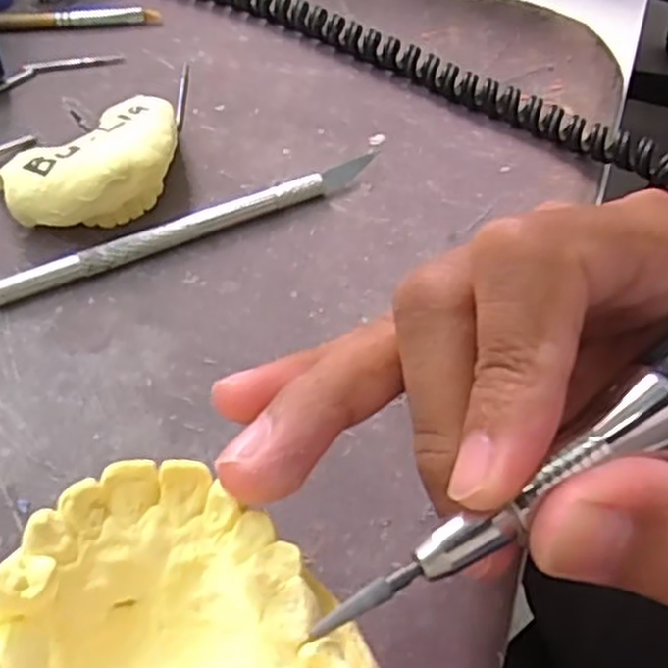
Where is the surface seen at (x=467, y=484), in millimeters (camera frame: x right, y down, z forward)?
(21, 24, 120)

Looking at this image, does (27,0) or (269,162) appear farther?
(27,0)

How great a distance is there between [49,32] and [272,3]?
0.10 meters

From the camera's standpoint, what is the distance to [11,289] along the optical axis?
9.62 inches

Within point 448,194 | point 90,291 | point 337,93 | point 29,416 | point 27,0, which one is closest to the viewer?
point 29,416

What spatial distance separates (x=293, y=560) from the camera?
125 mm

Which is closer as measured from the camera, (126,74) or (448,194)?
(448,194)

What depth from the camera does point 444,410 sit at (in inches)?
5.23

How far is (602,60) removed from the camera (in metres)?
0.31

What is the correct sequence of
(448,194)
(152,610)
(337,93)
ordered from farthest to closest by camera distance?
(337,93) > (448,194) > (152,610)

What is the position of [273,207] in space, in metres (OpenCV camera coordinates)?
(-0.021, -0.046, 0.269)

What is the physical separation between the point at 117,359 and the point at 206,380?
1.15 inches

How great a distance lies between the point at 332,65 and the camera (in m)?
0.32

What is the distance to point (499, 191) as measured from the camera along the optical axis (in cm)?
27.8

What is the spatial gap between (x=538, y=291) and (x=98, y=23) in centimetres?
28.8

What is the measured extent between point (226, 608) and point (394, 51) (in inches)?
9.95

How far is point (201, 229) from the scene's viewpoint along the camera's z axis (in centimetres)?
26.1

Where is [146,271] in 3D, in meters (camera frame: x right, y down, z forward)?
(-0.062, -0.022, 0.257)

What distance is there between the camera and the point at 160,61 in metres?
0.33

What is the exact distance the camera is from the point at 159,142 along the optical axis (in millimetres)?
258

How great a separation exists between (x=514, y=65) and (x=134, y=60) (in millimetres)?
163

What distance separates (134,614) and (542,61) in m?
0.28

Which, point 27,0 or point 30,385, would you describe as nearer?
point 30,385
